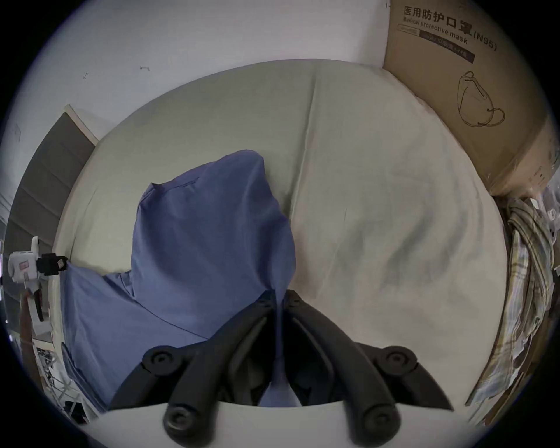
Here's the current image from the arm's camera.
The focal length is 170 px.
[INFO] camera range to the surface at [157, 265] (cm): 13.5
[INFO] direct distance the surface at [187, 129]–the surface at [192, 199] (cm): 17.4
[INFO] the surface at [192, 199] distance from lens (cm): 15.9
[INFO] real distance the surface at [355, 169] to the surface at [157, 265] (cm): 22.8
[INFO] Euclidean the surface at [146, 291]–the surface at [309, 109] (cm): 32.4
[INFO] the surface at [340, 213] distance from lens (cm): 14.0
